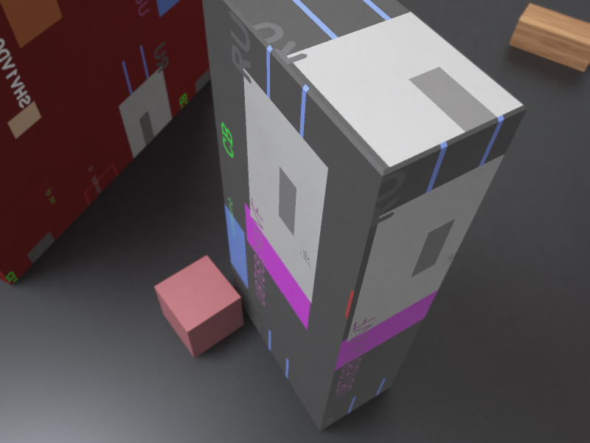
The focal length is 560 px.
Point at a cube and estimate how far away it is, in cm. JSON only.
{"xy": [200, 305], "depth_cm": 25.9}
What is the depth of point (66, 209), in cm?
30.9
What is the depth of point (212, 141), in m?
0.362
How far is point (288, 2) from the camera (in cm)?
14.5
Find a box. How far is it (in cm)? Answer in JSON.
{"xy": [346, 179], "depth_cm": 12.6}
